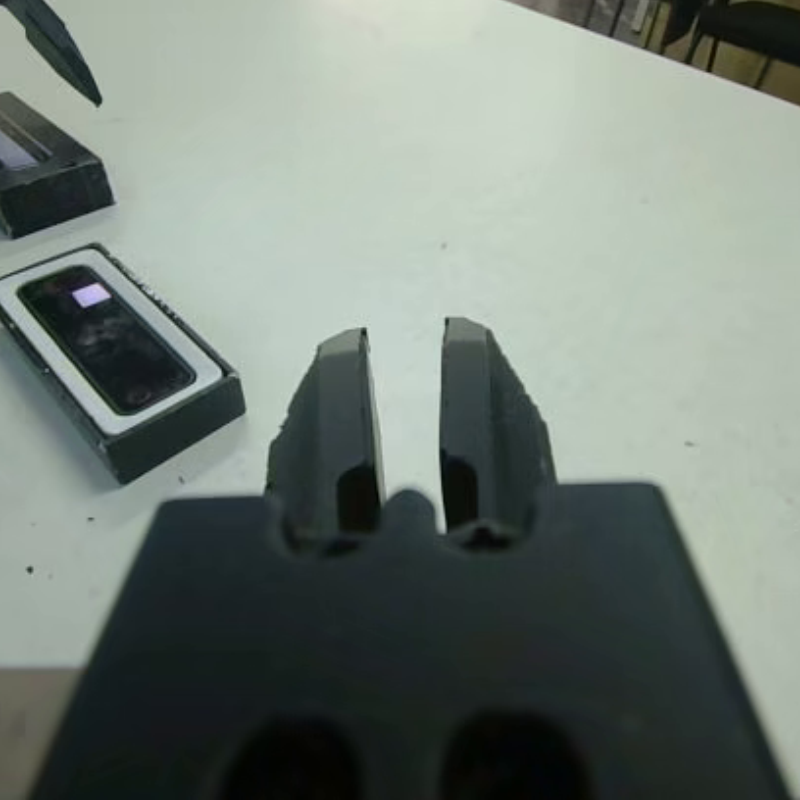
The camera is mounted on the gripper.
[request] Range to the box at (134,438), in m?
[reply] Approximately 0.187 metres.
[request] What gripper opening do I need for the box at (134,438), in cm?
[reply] Approximately 4.9 centimetres.
